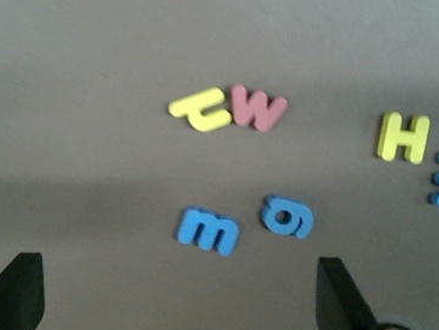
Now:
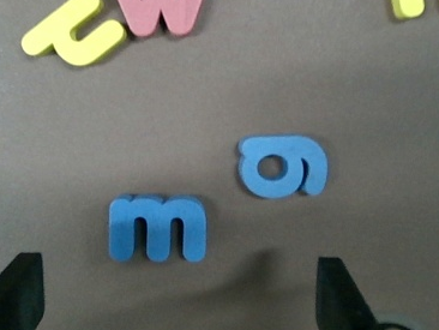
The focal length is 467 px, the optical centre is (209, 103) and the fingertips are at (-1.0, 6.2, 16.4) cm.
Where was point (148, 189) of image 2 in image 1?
[211, 208]
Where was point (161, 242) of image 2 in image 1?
[208, 240]
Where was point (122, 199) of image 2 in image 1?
[195, 210]
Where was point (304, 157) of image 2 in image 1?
[301, 217]
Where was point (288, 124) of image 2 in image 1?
[300, 196]
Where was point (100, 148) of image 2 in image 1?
[192, 178]
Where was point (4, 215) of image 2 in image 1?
[127, 198]
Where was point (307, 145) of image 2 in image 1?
[305, 211]
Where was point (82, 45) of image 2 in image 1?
[203, 119]
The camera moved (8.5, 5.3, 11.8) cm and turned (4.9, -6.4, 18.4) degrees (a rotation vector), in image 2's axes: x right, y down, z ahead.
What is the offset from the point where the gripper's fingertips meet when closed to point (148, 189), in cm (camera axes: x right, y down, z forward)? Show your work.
Match in image 1: (211, 208)
Lens distortion: small
Corrected for the turn = (211, 208) rotated by (-4.9, 6.4, -18.4) degrees = (304, 237)
Shift in x = 304 - 148 = 156 px
Pixels from centre = 304 - 209 = 95 px
Depth = (focal length * move right - pixels from centre * move ahead) / shift = (467 * 8.5 - 95 * 11.8) / 156 = (3969.5 - 1121) / 156 = 2848.5 / 156 = 18.3 cm
Right of the camera = (x - centre x) * depth / focal length = (148 - 209) * 18.3 / 467 = -2.4 cm
Down from the camera = (y - centre y) * depth / focal length = (189 - 103) * 18.3 / 467 = 3.4 cm
Offset = (right, down, depth) - fingertips = (-2.4, 3.4, 18.3) - (-1.0, 6.2, 16.4) = (-1.4, -2.8, 1.9) cm
Would the fingertips close on that exact spot? no
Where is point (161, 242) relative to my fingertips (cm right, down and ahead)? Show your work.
Match in image 1: (208, 240)
Lens distortion: small
Corrected for the turn = (208, 240) rotated by (-4.9, 6.4, -18.4) degrees = (312, 270)
Shift in x = 312 - 161 = 151 px
Pixels from centre = 312 - 209 = 103 px
Depth = (focal length * move right - pixels from centre * move ahead) / shift = (467 * 8.5 - 103 * 11.8) / 151 = (3969.5 - 1215.4) / 151 = 2754.1 / 151 = 18.2 cm
Right of the camera = (x - centre x) * depth / focal length = (161 - 209) * 18.2 / 467 = -1.9 cm
Down from the camera = (y - centre y) * depth / focal length = (242 - 103) * 18.2 / 467 = 5.4 cm
Offset = (right, down, depth) - fingertips = (-1.9, 5.4, 18.2) - (-1.0, 6.2, 16.4) = (-0.9, -0.8, 1.8) cm
Would the fingertips close on that exact spot? no
